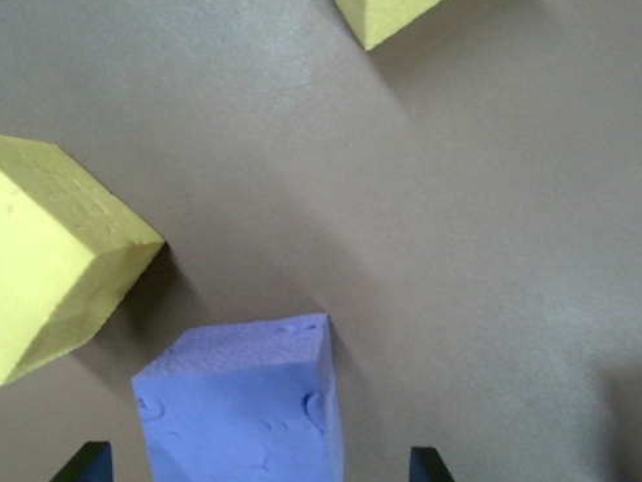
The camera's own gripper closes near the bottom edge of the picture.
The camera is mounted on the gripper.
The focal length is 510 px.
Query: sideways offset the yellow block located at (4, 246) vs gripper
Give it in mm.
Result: left by 81
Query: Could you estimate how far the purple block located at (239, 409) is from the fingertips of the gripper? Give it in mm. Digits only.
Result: 24
